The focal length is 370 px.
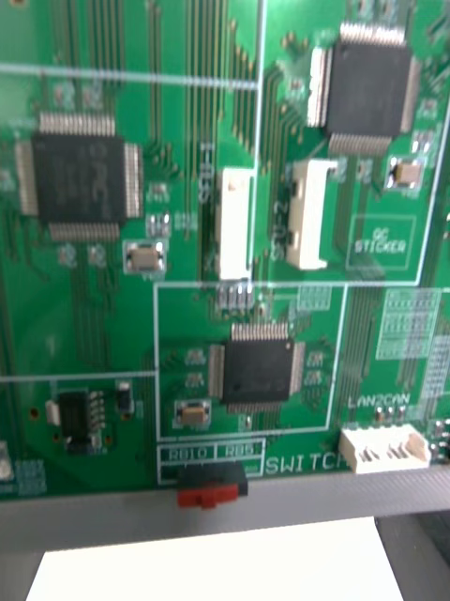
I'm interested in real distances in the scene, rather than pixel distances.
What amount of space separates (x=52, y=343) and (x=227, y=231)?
26mm

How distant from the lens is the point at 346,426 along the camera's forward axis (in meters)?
0.06

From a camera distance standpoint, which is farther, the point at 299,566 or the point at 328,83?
the point at 299,566

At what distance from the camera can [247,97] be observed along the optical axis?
41 mm

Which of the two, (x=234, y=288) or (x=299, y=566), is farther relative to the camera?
(x=299, y=566)

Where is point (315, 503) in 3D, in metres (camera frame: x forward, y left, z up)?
(0.061, -0.016, -0.034)

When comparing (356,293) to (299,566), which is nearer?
(356,293)

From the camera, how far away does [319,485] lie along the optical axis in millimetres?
60

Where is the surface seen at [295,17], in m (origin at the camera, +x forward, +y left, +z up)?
(0.039, -0.008, 0.031)

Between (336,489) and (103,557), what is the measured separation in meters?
0.23

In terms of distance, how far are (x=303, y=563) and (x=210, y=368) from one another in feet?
0.90

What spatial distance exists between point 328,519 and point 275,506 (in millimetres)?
11

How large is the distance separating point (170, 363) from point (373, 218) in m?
0.03

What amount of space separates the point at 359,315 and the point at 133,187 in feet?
0.11

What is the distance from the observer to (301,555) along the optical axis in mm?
252

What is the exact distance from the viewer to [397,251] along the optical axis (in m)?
0.05

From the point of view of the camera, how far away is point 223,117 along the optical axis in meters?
0.04

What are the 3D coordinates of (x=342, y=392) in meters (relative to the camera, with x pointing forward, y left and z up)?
(0.055, -0.018, -0.014)

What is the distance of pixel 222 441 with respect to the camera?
0.06 metres

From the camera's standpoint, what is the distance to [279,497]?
6.0cm

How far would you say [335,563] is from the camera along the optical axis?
0.26m
